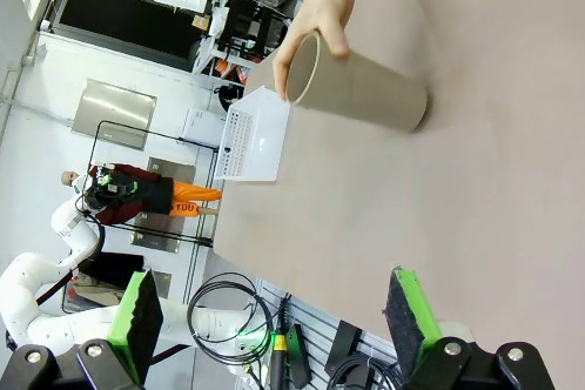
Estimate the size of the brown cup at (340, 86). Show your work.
True size ≈ 17.6 cm
Endpoints: (291, 62), (417, 125)
Size in pixels = √((417 − 291)² + (125 − 62)²) = 141 px
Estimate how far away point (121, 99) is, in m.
4.236
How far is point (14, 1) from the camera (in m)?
3.037
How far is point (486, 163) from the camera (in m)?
0.405
